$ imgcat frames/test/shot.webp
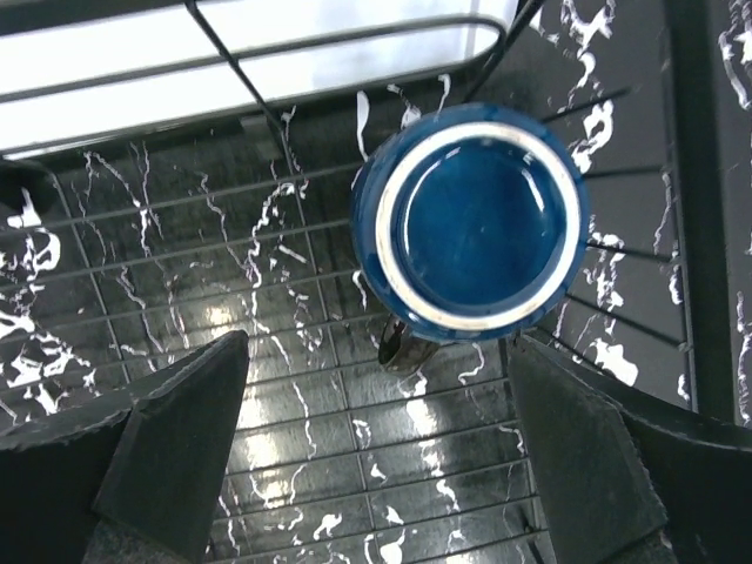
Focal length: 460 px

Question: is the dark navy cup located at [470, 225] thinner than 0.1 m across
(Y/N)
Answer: Y

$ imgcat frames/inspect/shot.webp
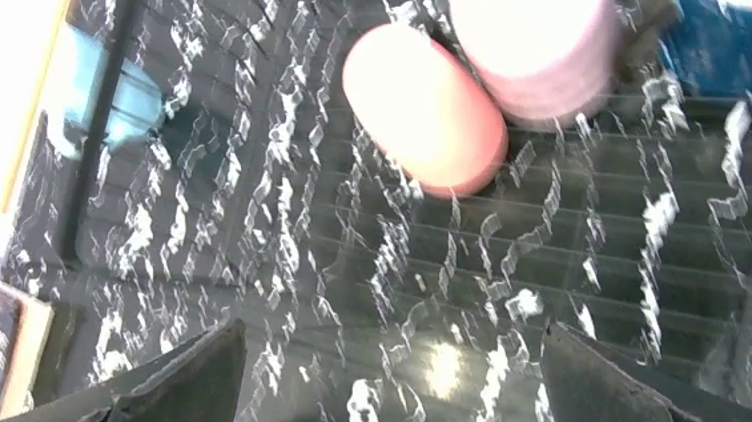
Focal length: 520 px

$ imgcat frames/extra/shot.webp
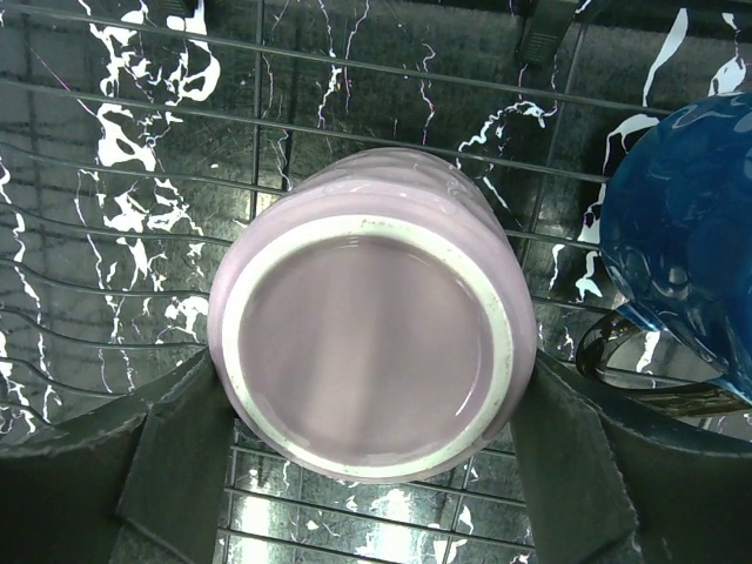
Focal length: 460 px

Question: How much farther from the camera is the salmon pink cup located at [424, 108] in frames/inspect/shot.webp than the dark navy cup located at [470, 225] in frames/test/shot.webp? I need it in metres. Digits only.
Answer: 0.133

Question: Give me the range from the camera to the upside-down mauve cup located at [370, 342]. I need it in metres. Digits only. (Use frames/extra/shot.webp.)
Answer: 0.110

